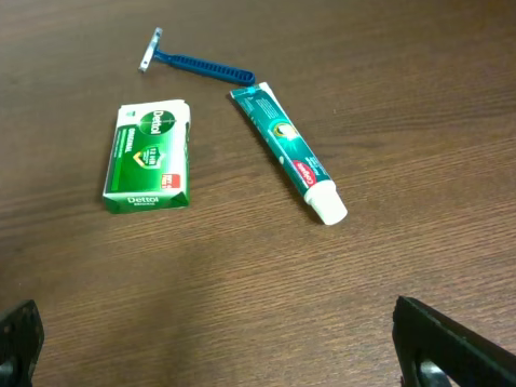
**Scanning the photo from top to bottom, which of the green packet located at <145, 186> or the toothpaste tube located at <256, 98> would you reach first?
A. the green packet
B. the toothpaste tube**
B.

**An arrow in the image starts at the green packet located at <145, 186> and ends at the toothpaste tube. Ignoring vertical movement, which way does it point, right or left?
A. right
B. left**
A.

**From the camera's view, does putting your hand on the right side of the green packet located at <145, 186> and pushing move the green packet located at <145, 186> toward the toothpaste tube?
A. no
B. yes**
A.

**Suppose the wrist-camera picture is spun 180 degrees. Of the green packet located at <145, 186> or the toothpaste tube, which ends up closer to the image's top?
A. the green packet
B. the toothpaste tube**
A.

